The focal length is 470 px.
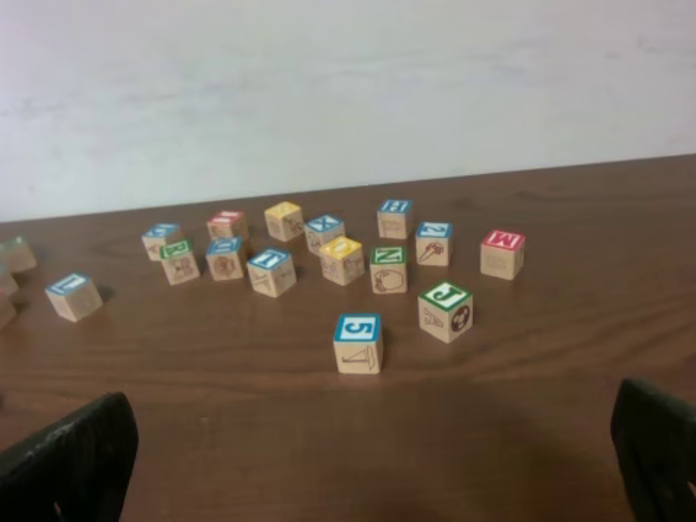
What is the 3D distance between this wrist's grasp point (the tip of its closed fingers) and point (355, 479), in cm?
19.1

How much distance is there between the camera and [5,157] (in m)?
0.612

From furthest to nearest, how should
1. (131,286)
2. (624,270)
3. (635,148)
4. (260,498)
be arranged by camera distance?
1. (635,148)
2. (131,286)
3. (624,270)
4. (260,498)

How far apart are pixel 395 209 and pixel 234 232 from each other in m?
0.174

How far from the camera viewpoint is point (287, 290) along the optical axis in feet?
1.423

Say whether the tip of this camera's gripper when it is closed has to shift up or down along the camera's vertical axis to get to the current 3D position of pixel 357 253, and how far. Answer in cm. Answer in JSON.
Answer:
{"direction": "up", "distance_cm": 4.2}

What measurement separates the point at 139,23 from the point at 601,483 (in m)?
0.599

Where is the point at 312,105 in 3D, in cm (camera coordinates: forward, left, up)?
(56.7, 4.2, 18.8)

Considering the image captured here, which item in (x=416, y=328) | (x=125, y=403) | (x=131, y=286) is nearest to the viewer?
(x=125, y=403)

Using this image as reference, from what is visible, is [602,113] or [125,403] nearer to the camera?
[125,403]

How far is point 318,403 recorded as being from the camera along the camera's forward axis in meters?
0.315

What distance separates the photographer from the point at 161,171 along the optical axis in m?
0.616

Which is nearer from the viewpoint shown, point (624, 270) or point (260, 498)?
point (260, 498)

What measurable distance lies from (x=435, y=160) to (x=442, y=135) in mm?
33

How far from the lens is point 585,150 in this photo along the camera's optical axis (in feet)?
1.921

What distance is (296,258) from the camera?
18.81 inches

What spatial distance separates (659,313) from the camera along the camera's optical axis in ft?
1.125

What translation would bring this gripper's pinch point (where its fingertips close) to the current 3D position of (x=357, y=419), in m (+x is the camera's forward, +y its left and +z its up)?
(0.205, -0.003, -0.067)

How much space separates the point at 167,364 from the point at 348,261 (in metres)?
0.170

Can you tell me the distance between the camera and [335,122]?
1.894 ft

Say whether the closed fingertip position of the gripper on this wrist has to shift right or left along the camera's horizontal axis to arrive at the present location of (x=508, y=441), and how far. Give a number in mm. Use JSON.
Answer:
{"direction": "right", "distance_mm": 91}

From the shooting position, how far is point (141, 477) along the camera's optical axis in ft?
0.932

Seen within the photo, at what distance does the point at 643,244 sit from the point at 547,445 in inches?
10.02

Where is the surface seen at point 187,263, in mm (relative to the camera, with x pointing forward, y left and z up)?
(465, 156, -2)

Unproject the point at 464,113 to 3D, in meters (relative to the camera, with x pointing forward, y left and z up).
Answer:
(0.566, -0.142, 0.179)

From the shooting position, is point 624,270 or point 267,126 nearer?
point 624,270

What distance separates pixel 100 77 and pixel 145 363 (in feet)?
1.222
